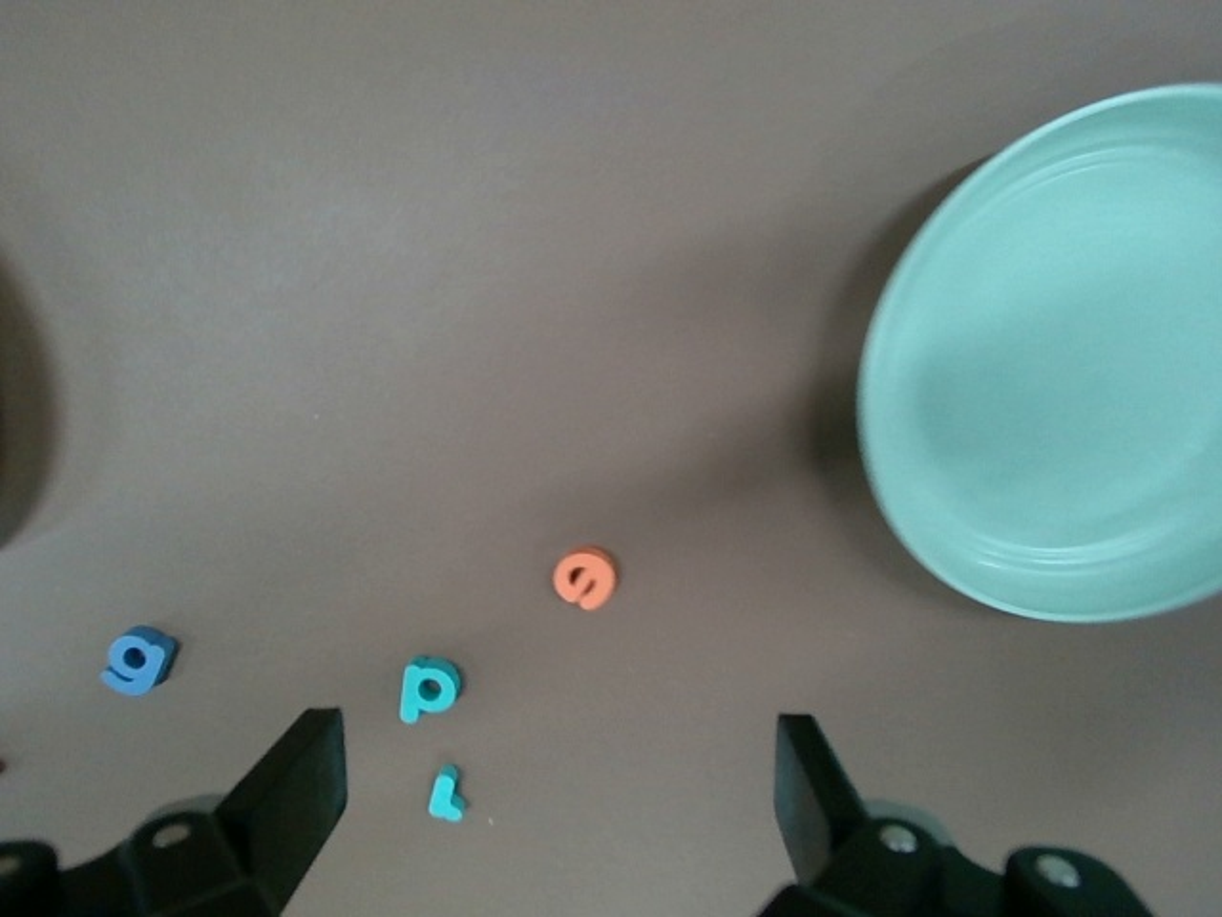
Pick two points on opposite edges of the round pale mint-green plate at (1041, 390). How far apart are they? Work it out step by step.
True span ≈ 18.8 cm
Edges: (1039, 128), (1039, 618)
Span in pixels = 618 - 128 = 490 px
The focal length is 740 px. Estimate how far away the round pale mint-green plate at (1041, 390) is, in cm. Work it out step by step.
Distance = focal length × true span / span in pixels = 740 × 18.8 / 490 = 28.4 cm
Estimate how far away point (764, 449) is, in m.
0.309
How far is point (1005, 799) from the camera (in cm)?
35.8
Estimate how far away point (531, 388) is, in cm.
30.4
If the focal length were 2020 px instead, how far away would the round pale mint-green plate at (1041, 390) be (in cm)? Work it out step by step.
Distance = focal length × true span / span in pixels = 2020 × 18.8 / 490 = 77.5 cm
